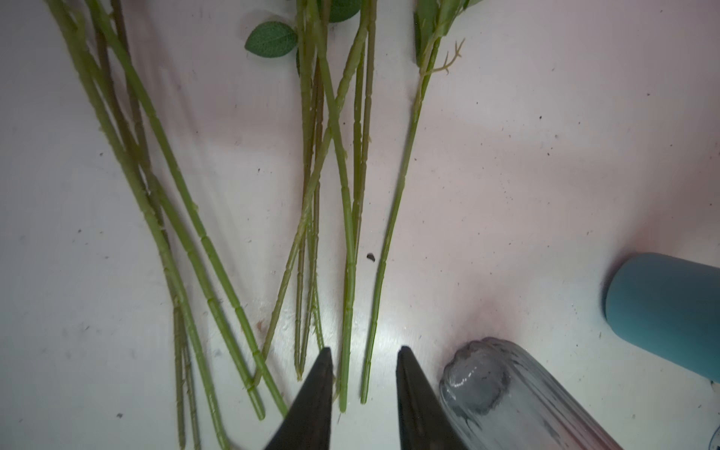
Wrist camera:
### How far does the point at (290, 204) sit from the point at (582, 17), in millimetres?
306

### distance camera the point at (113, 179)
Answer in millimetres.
157

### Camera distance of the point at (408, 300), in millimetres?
224

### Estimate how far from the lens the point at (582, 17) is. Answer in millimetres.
230

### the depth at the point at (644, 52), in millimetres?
254

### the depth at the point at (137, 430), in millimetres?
181

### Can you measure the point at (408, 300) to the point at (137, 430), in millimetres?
222

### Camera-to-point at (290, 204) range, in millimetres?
186

